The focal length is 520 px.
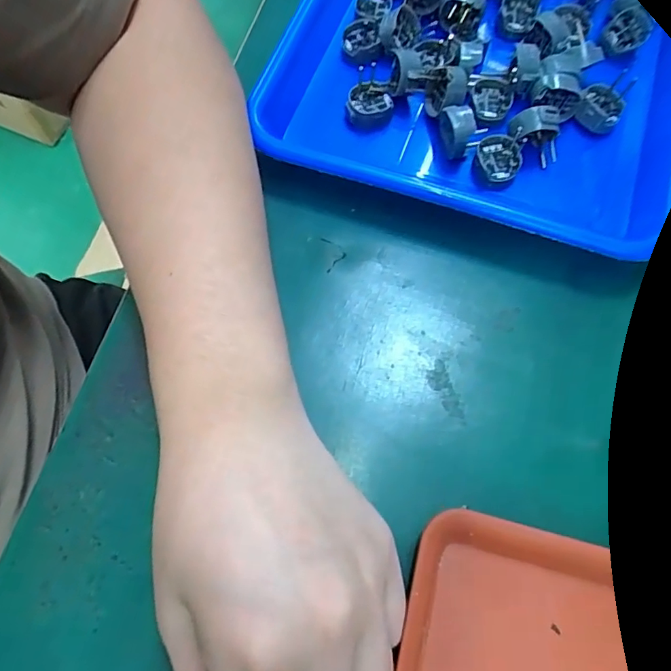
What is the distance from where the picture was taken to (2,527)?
0.885 feet

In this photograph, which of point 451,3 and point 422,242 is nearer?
point 422,242

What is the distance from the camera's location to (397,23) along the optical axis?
33.8cm

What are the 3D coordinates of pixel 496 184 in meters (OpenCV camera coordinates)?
(0.096, -0.090, 0.307)

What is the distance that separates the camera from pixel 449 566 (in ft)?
0.768

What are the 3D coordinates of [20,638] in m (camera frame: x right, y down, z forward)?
(-0.135, 0.130, 0.222)

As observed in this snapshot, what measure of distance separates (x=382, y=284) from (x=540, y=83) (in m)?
0.165

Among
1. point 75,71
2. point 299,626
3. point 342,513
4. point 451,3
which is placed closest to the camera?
point 299,626

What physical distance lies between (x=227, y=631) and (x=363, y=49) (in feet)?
1.115

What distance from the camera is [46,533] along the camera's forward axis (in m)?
0.239

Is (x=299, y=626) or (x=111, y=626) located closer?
(x=299, y=626)

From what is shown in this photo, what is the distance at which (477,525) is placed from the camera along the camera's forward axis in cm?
22.5

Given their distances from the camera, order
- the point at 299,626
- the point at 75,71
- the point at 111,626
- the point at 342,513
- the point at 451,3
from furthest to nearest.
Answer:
the point at 451,3 → the point at 75,71 → the point at 111,626 → the point at 342,513 → the point at 299,626

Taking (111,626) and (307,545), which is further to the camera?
(111,626)

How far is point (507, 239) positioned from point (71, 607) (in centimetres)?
27.9

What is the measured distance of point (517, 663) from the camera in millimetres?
220

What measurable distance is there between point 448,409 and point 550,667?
0.116m

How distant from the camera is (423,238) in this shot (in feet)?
0.977

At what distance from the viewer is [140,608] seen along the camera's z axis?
0.751 feet

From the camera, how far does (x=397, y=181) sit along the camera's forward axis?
285 millimetres

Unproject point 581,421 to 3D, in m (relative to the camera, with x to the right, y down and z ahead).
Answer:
(0.123, 0.043, 0.259)

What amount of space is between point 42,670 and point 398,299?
0.235m
